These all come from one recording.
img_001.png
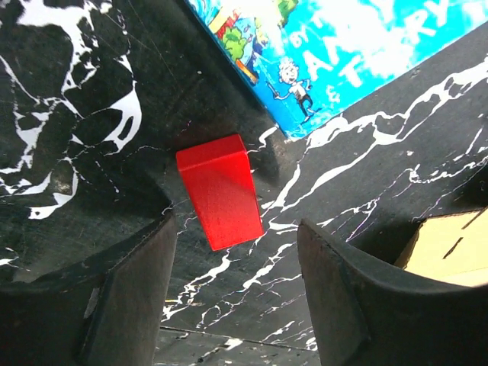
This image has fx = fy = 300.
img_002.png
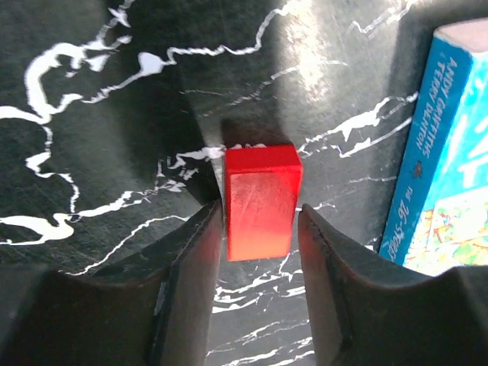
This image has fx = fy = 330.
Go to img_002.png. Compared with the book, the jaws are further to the left in the image.
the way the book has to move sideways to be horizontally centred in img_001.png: left.
